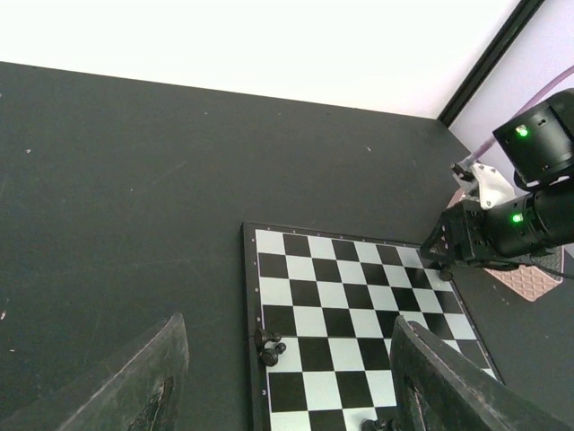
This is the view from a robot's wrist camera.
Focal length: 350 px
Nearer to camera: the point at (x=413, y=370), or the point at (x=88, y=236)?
The point at (x=413, y=370).
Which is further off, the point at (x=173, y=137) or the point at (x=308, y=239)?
The point at (x=173, y=137).
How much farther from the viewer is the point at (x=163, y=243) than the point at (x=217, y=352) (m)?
About 0.059 m.
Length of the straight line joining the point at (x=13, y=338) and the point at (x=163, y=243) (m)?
About 0.145 m.
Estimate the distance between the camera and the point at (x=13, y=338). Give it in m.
About 0.267 m.
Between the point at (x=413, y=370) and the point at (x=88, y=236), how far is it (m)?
About 0.351 m.
